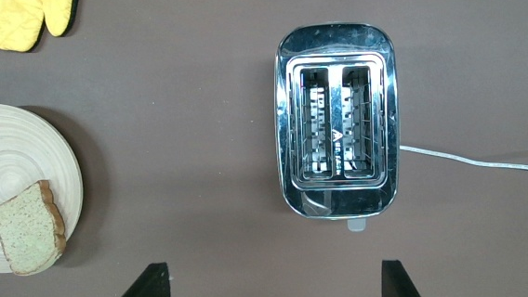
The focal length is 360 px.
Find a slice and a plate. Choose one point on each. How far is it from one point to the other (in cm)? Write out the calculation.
Slice: at (32, 224), depth ≈ 63.0 cm
Plate: at (35, 153), depth ≈ 64.2 cm
Gap across the image ≈ 12.4 cm
Depth gap = 64.2 - 63.0 = 1.2 cm
Straight-line distance = sqrt(gap across the image^2 + depth gap^2) = sqrt(12.4^2 + 1.2^2) = 12.5 cm
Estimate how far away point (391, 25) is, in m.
0.616
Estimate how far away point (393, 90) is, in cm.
44.6
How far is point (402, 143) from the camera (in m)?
0.627
